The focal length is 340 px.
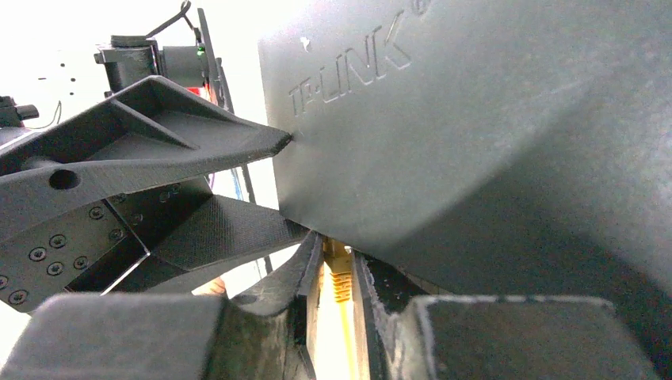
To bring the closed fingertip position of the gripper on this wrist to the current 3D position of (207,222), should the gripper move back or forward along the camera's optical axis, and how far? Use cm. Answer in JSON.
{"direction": "forward", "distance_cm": 4.1}

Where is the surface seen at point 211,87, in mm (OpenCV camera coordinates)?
(-195, -162, 520)

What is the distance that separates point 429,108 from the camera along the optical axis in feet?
0.203

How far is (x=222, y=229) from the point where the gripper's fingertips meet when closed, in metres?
0.070

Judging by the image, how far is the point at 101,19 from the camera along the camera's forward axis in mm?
710

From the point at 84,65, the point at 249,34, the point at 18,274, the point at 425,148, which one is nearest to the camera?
the point at 425,148

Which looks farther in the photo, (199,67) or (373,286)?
(199,67)

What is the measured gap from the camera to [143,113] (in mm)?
158

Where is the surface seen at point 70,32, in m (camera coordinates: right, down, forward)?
(-0.554, -0.333, 0.700)

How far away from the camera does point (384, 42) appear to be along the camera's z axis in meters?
0.070

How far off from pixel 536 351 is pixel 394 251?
0.053 meters

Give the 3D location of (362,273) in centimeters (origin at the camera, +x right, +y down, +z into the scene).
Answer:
(0.6, 2.2, 9.3)

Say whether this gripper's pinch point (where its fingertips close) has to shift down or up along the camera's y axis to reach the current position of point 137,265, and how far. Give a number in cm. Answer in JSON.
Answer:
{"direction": "down", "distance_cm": 1.9}

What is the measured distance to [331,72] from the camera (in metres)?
0.094

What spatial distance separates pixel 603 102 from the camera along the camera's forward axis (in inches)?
1.49

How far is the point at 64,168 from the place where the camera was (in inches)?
4.68

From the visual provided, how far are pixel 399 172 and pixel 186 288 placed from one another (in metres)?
0.139

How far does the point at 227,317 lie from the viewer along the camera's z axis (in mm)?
34

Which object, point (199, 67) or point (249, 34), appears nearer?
point (249, 34)

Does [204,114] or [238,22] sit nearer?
[204,114]

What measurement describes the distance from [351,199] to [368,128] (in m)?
0.024

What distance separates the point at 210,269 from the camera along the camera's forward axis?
16.6cm

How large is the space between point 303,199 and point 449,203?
0.084 meters

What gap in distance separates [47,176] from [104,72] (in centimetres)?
41.2

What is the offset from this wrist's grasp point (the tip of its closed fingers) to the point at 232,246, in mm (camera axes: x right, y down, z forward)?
(-52, 8, 21)

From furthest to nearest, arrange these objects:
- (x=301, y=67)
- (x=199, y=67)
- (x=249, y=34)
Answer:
(x=199, y=67)
(x=249, y=34)
(x=301, y=67)

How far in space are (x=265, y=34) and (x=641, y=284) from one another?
14.5 cm
